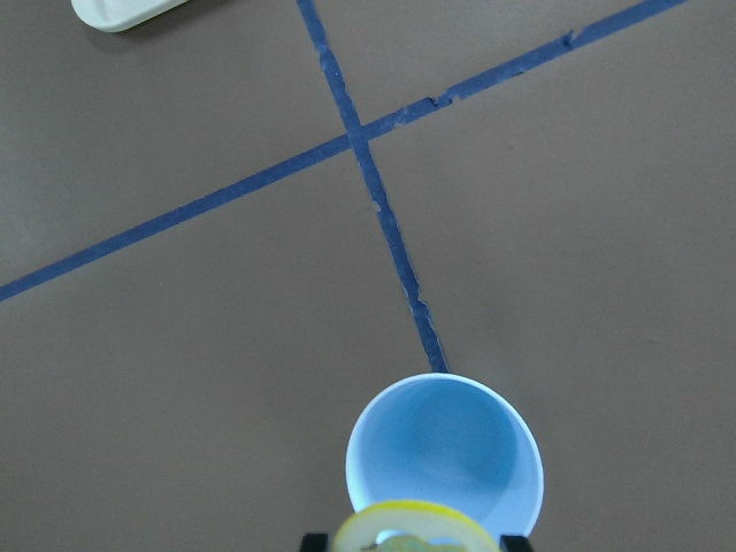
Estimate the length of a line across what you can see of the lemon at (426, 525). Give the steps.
Real span: about 3.8 cm
Edge pixels: (343, 525), (478, 525)
Apparent span = 478 - 343 = 135 px
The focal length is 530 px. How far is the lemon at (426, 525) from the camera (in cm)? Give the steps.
Depth = focal length * real span / apparent span = 530 * 3.8 / 135 = 14.9 cm
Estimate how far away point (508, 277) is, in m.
0.290
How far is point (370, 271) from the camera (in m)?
0.307
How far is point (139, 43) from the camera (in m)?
0.357
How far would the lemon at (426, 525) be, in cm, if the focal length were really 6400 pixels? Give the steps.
Depth = focal length * real span / apparent span = 6400 * 3.8 / 135 = 180.1 cm
